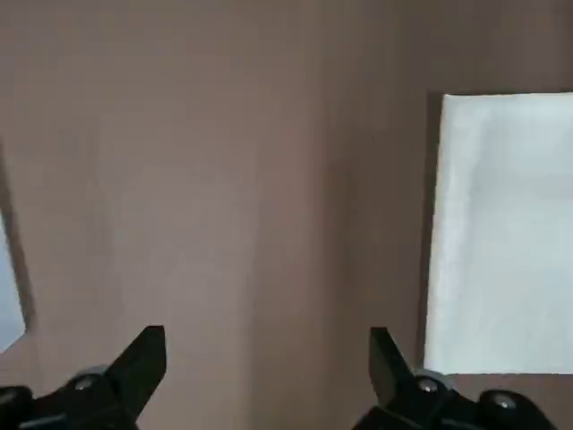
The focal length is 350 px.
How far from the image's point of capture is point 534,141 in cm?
53.8

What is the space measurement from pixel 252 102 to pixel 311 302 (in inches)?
13.23

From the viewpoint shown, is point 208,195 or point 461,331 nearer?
point 208,195

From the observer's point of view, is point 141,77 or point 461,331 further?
point 461,331

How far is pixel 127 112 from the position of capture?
0.53 meters

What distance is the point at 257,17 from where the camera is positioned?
0.51 meters

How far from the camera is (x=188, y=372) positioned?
0.60 meters

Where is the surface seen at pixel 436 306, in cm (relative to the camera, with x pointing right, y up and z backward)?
(25.1, -14.7, -58.5)

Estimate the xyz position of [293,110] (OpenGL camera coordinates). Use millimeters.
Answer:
(8, 168, -532)

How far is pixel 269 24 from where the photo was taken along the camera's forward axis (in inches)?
20.13

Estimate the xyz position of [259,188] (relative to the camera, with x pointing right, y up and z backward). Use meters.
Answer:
(-0.046, 0.050, -0.551)

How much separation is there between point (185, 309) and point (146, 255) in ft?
0.36

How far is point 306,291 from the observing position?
0.58 metres

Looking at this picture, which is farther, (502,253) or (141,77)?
(502,253)

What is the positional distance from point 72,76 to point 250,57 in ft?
0.88

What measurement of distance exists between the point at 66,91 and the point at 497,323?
31.20 inches

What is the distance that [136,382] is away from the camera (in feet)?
0.38

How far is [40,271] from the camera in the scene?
1.856ft

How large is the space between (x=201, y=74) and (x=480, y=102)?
0.43 meters

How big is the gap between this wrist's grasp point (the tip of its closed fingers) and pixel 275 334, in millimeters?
461

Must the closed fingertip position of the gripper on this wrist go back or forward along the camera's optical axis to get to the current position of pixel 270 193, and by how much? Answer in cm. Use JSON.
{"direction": "forward", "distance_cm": 39.7}

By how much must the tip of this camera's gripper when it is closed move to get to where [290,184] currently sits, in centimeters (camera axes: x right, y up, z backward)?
(1.2, 10.6, -39.5)

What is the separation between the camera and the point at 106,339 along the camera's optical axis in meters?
0.59

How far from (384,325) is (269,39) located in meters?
0.50

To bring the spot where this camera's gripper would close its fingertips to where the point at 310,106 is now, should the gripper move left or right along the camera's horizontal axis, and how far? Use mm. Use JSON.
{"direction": "right", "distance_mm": 42}
